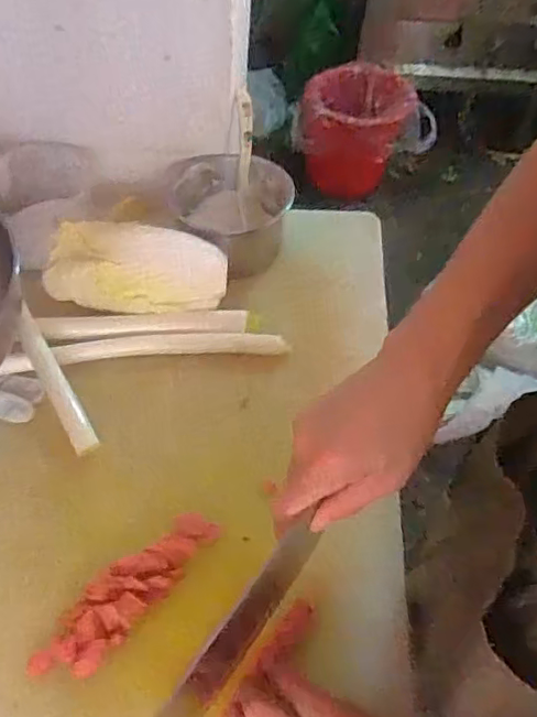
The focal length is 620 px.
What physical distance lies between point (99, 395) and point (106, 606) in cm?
20.7

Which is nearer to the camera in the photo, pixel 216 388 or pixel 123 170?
pixel 216 388

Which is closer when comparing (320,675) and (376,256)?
(320,675)

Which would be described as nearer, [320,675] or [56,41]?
[320,675]

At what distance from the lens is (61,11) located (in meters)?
0.61

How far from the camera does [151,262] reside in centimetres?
61.4

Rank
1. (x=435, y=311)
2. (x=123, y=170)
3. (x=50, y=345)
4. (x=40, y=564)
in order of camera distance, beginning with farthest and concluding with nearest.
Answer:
(x=123, y=170), (x=50, y=345), (x=40, y=564), (x=435, y=311)

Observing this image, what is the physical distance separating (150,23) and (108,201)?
0.20m

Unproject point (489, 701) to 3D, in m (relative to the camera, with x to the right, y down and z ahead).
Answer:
(0.122, 0.191, 0.348)

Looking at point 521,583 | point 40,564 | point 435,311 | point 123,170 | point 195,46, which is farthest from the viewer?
point 123,170

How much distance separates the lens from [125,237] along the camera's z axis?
2.039ft

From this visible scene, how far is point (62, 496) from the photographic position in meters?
0.50

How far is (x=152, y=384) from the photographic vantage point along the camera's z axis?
588 mm

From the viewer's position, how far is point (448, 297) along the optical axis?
0.40 meters

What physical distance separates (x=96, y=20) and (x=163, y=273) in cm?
25.4

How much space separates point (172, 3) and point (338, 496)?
51.2cm

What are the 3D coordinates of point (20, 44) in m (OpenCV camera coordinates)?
(-0.254, -0.316, 0.635)

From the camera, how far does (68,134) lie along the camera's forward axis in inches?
27.97

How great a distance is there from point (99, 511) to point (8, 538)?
0.08 m

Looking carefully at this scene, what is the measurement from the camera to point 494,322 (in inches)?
15.37

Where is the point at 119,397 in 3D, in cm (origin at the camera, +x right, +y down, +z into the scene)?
(-14.3, 3.7, 57.5)

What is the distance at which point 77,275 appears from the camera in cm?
62.4

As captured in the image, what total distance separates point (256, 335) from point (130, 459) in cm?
17.8
